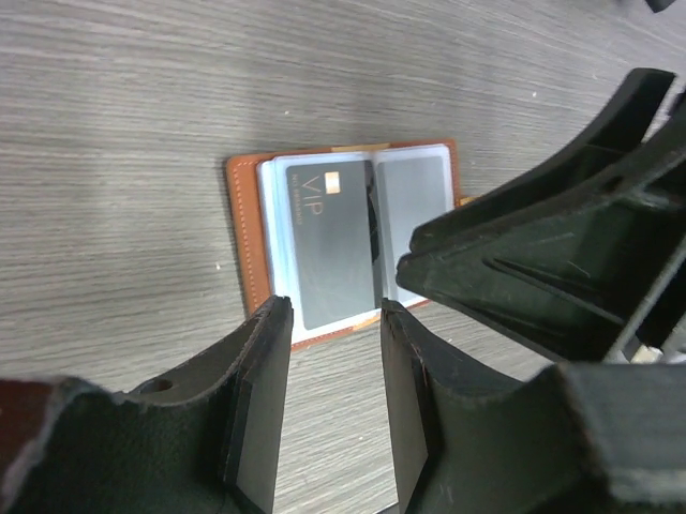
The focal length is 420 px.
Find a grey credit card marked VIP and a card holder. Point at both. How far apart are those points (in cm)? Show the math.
Grey credit card marked VIP: pixel (327, 193), depth ≈ 21.8 cm
Card holder: pixel (243, 171), depth ≈ 19.8 cm
Offset in the image plane ≈ 3.9 cm
Depth offset = 21.8 - 19.8 = 2.0 cm
Straight-line distance = √(offset in the image plane² + depth offset²) = √(3.9² + 2.0²) = 4.4 cm
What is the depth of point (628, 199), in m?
0.126
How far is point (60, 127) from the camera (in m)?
0.162
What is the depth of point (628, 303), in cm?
13.4
